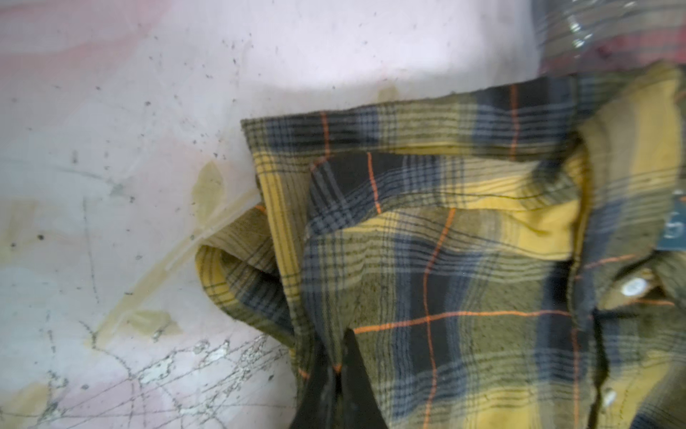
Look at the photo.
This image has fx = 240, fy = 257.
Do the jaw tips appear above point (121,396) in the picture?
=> yes
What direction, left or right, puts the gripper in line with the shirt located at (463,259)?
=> right
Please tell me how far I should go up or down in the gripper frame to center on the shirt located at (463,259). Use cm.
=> 1.2 cm up
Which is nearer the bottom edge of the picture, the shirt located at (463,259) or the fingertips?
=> the fingertips
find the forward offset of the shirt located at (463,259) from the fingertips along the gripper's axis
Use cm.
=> approximately 3.5 cm
